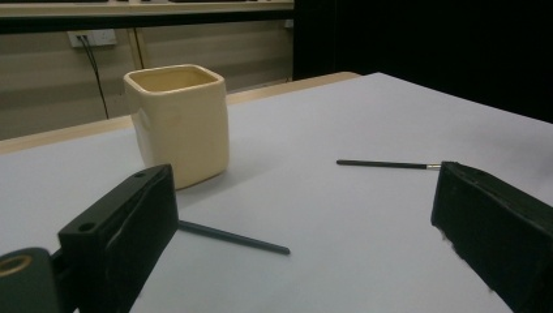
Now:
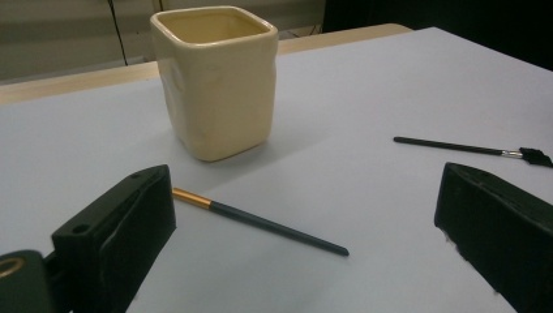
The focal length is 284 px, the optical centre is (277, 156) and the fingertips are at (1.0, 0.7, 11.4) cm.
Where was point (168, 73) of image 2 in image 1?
[138, 118]
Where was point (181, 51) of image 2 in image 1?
[145, 98]
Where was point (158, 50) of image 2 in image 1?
[129, 101]
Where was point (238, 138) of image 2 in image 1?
[199, 168]
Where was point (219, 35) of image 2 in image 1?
[182, 87]
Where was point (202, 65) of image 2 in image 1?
[164, 108]
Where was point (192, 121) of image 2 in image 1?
[158, 155]
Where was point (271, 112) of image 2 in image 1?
[228, 145]
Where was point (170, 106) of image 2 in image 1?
[141, 146]
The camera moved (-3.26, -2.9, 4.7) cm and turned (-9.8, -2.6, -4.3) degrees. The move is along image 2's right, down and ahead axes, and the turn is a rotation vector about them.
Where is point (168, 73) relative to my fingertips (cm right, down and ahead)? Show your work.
Match in image 1: (138, 118)
Lens distortion: small
With the camera's turn undone = (138, 118) rotated by (9.8, 2.6, 4.3) degrees = (153, 58)
Disparity in x = 153 - 168 = -15 px
Pixels from centre = 153 - 277 = -124 px
Depth = (focal length * move right - pixels from centre * move ahead) / disparity = (284 * (-3.26) - (-124) * 4.7) / (-15) = (-925.84 - (-582.8)) / (-15) = -343.04 / (-15) = 22.9 cm
Right of the camera = (x - centre x) * depth / focal length = (168 - 277) * 22.9 / 284 = -8.8 cm
Down from the camera = (y - centre y) * depth / focal length = (73 - 156) * 22.9 / 284 = -6.7 cm
Offset = (right, down, depth) - fingertips = (-8.8, -6.7, 22.9) - (1.0, 0.7, 11.4) = (-9.8, -7.4, 11.5) cm
Between the fingers? no
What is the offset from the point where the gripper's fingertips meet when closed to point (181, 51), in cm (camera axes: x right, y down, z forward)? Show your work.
Match in image 1: (145, 98)
Lens distortion: small
With the camera's turn undone = (145, 98) rotated by (9.8, 2.6, 4.3) degrees = (160, 37)
Disparity in x = 160 - 181 = -21 px
Pixels from centre = 160 - 277 = -117 px
Depth = (focal length * move right - pixels from centre * move ahead) / disparity = (284 * (-3.26) - (-117) * 4.7) / (-21) = (-925.84 - (-549.9)) / (-21) = -375.94 / (-21) = 17.9 cm
Right of the camera = (x - centre x) * depth / focal length = (181 - 277) * 17.9 / 284 = -6.1 cm
Down from the camera = (y - centre y) * depth / focal length = (51 - 156) * 17.9 / 284 = -6.6 cm
Offset = (right, down, depth) - fingertips = (-6.1, -6.6, 17.9) - (1.0, 0.7, 11.4) = (-7.1, -7.3, 6.5) cm
Between the fingers? no
